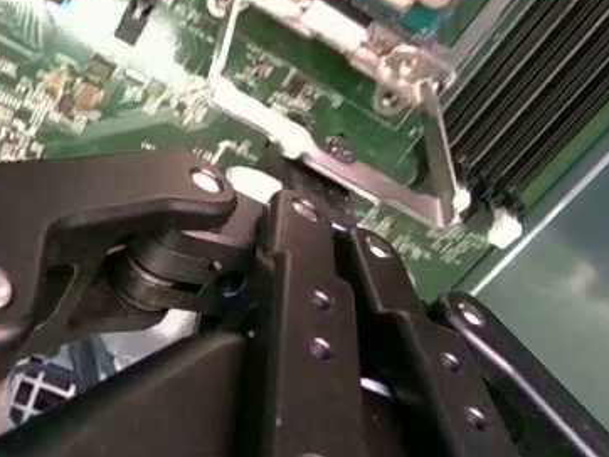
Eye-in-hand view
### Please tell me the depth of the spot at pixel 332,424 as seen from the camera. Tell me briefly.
Around 0.072 metres.

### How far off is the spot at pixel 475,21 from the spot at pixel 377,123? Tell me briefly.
Estimated: 0.039 metres.

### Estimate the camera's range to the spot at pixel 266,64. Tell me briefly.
Roughly 0.190 metres.

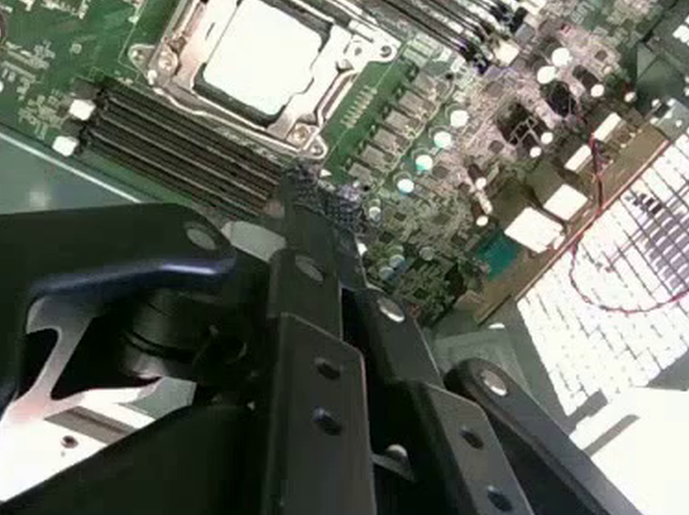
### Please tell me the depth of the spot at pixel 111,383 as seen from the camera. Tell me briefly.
Around 0.105 metres.

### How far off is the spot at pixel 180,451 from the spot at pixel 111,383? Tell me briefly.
Estimated: 0.033 metres.

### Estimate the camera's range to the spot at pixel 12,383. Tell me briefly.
Roughly 0.070 metres.

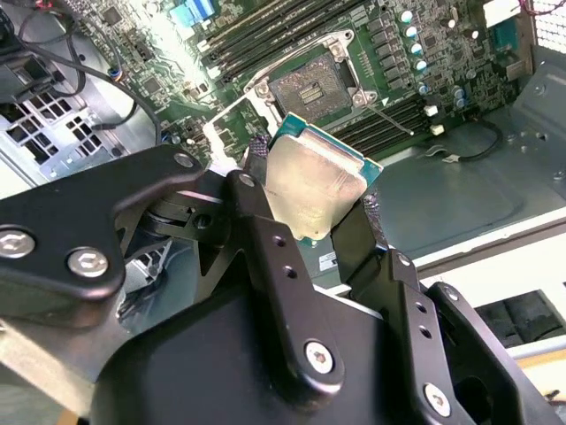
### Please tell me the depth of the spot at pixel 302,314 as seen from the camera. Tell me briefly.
Around 0.069 metres.

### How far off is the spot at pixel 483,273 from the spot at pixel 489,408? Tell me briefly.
Estimated: 0.168 metres.

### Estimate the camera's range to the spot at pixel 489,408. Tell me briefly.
Roughly 0.085 metres.

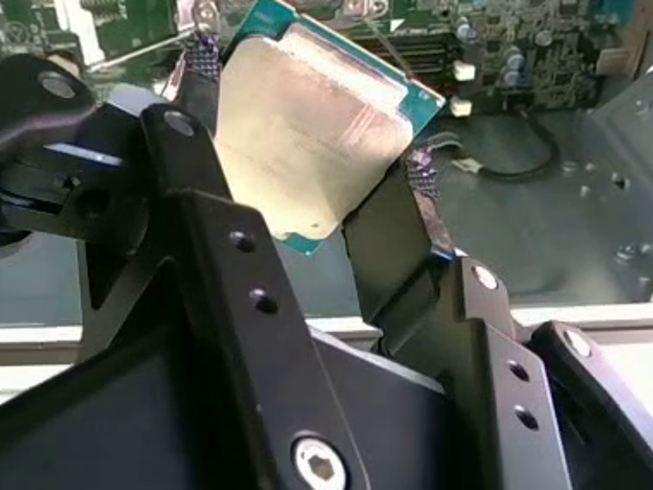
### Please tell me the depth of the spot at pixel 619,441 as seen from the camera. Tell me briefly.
Around 0.104 metres.

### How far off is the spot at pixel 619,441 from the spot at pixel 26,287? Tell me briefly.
Estimated: 0.222 metres.

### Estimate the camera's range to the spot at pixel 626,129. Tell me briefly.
Roughly 0.296 metres.

